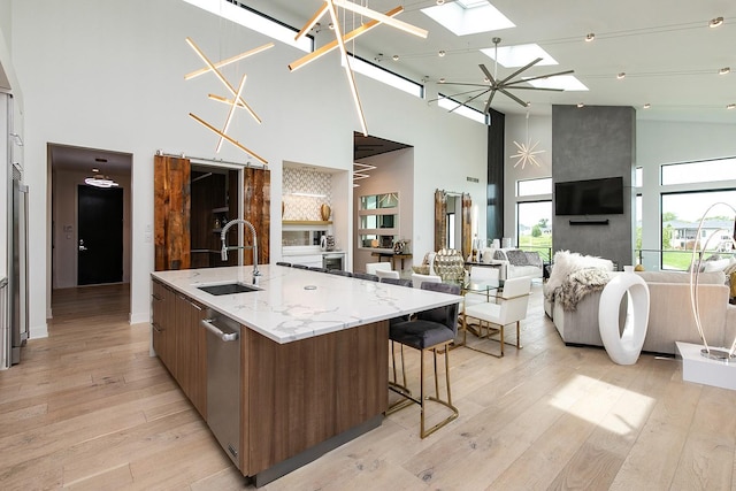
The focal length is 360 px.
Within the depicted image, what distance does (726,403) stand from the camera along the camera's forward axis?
2.69 metres

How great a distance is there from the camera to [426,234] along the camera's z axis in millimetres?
9062

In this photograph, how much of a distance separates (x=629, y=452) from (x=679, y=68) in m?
6.50

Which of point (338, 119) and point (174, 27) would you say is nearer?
point (174, 27)

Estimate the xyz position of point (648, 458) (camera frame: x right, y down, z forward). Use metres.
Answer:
(1.56, 1.19, 2.02)

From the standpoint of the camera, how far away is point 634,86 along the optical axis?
269 inches

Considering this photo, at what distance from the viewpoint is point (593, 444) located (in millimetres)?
2148

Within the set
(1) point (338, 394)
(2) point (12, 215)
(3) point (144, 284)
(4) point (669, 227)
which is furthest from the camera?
(4) point (669, 227)

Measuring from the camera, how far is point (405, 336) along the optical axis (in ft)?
7.74

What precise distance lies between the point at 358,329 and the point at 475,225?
9240 millimetres

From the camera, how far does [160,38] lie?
5.11 metres

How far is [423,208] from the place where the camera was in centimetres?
898

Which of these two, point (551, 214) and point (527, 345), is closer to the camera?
point (527, 345)

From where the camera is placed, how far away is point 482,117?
426 inches

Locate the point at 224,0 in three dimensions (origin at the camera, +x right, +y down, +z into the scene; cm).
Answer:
(-226, -386, 571)

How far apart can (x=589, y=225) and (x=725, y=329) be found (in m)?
5.65

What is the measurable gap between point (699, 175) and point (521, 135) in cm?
448

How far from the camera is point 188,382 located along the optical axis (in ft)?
8.06

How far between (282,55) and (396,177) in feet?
12.8

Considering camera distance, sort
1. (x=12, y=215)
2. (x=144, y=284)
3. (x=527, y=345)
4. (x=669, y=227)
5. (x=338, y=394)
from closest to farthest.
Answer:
(x=338, y=394), (x=12, y=215), (x=527, y=345), (x=144, y=284), (x=669, y=227)

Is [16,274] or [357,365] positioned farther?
[16,274]

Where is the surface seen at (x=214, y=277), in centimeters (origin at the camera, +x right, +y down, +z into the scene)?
(-129, 27, 305)

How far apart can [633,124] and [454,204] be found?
4.38 meters
